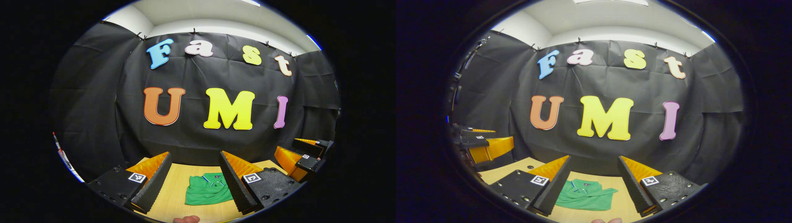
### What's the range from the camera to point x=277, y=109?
57.8 centimetres.

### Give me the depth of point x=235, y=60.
62.5 centimetres.

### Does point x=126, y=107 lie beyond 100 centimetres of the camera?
Nope.

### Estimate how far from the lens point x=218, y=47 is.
63.5 centimetres.

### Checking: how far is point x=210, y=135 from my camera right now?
62.1 centimetres.

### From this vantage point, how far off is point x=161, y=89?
63.6 centimetres.

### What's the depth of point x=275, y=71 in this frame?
58.6 centimetres.

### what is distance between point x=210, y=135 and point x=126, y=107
64.7 centimetres.

